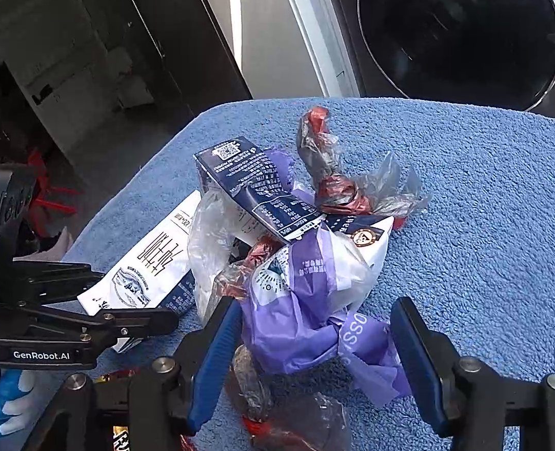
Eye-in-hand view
Which one is deeper in the image, pixel 518,276 or pixel 484,392? -> pixel 518,276
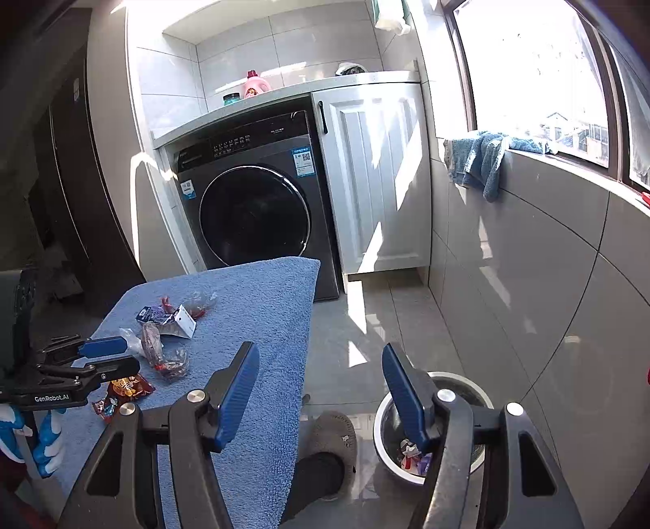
Which one is deeper in the image, pixel 505,259 or pixel 197,244? -> pixel 197,244
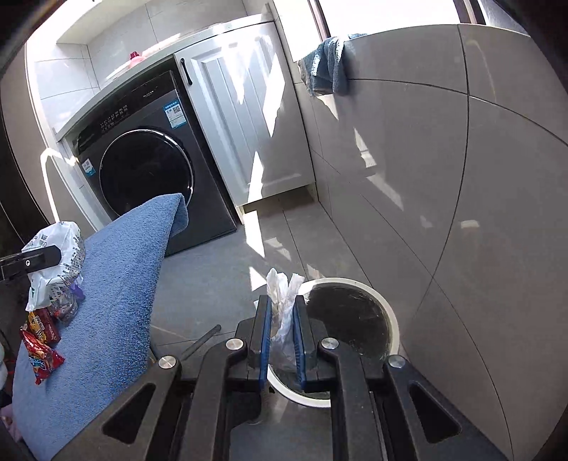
Which one is deeper in the image, pixel 192,74 or pixel 171,286? -> pixel 171,286
